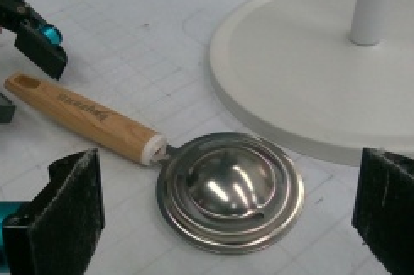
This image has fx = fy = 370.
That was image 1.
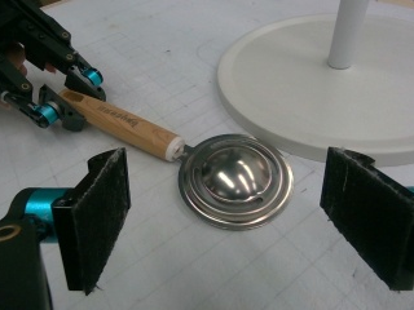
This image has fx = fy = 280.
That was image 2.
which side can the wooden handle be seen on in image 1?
left
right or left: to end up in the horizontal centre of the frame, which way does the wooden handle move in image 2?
right
